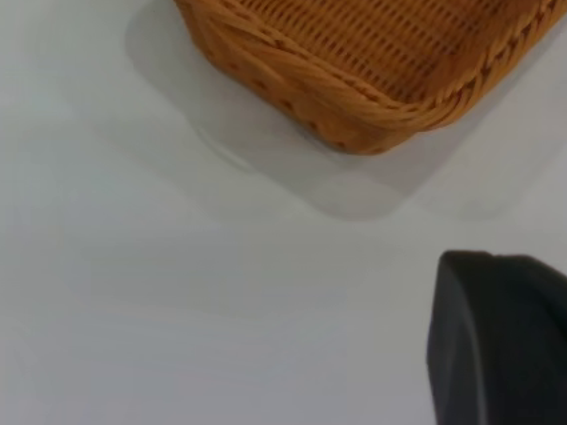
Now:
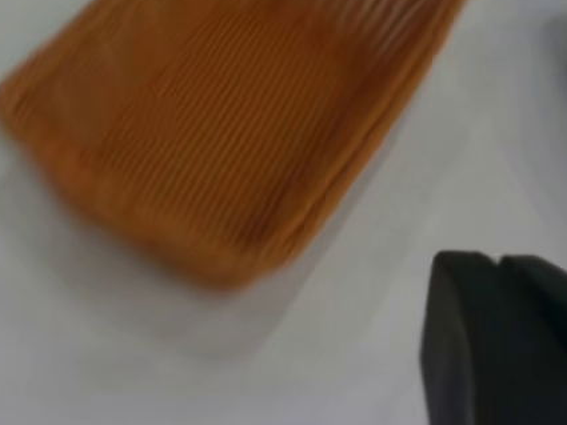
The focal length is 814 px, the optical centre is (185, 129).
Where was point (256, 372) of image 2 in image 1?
[390, 237]
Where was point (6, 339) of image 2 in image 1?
[133, 172]
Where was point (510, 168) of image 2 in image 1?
out of view
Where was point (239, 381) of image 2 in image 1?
[370, 244]
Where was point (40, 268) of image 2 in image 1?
[172, 108]
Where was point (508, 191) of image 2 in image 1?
out of view
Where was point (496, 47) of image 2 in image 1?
out of view
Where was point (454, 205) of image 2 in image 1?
out of view
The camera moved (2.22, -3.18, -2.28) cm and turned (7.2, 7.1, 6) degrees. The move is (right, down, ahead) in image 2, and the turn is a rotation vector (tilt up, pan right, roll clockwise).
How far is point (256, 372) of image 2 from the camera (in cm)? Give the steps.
Match in image 1: (390, 237)
Lens distortion: small
Corrected for the turn = (390, 237) rotated by (-7.2, -7.1, -6) degrees = (304, 322)
Disparity in y = 322 − 372 = -50 px
Pixels from centre = 322 − 129 = 193 px
Depth = (focal length × move down − pixels from centre × move ahead) / disparity = (814 × (-3.18) − 193 × (-2.28)) / (-50) = (-2588.52 − (-440.04)) / (-50) = -2148.48 / (-50) = 43.0 cm
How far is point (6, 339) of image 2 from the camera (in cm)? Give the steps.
Match in image 1: (133, 172)
Lens distortion: small
Corrected for the turn = (133, 172) rotated by (-7.2, -7.1, -6) degrees = (39, 288)
Disparity in y = 288 − 339 = -51 px
Pixels from centre = 288 − 129 = 159 px
Depth = (focal length × move down − pixels from centre × move ahead) / disparity = (814 × (-3.18) − 159 × (-2.28)) / (-51) = (-2588.52 − (-362.52)) / (-51) = -2226 / (-51) = 43.6 cm
